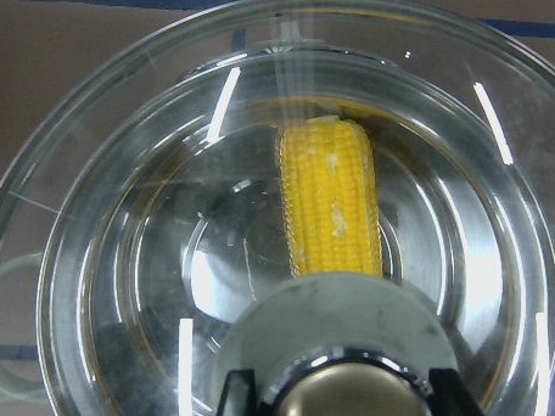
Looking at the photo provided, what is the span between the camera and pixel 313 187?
28.0cm

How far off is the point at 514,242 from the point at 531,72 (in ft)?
0.259

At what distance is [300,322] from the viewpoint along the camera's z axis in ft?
0.458

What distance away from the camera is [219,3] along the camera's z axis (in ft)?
1.221

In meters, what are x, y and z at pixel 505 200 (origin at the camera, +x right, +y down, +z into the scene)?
(0.092, -0.003, 0.224)

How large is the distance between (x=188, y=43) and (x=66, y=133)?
0.155ft

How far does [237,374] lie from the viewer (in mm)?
151

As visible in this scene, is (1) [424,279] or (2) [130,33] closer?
(1) [424,279]

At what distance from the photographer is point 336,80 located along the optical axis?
20.7 centimetres

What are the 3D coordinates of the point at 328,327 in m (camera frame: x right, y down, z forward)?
(0.012, 0.029, 0.137)

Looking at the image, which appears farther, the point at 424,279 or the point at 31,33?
the point at 31,33

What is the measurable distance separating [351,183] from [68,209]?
0.456 ft

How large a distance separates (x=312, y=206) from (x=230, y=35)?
0.119 metres

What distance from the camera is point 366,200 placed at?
28.2 centimetres

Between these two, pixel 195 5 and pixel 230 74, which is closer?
pixel 230 74

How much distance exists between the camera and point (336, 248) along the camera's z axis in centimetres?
28.8

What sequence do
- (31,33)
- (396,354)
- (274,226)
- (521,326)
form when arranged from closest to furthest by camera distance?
(396,354)
(521,326)
(274,226)
(31,33)

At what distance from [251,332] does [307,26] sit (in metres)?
0.103

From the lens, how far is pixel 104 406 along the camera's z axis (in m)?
0.213

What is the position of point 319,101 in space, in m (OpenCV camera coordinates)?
(0.016, -0.041, 0.216)

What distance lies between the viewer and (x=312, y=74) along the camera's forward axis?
8.04 inches

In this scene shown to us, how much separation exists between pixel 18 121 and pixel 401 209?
0.257m

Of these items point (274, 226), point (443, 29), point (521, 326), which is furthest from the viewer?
point (274, 226)
